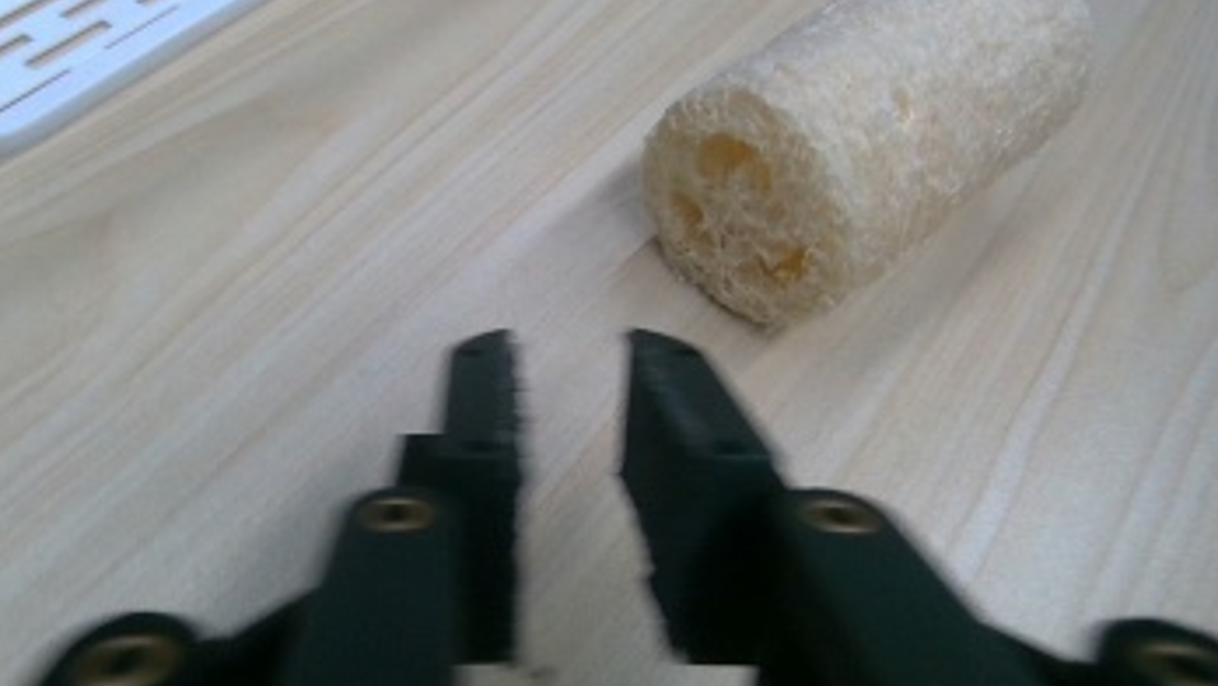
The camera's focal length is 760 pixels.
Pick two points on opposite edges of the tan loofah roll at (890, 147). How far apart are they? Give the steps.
Real size: about 4.4 cm
Edges: (809, 17), (937, 222)
Size in pixels = sqrt((937 - 809)^2 + (222 - 17)^2) = 242 px
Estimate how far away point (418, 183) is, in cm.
17.1
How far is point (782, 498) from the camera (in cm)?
7.2
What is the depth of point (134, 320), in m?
0.149
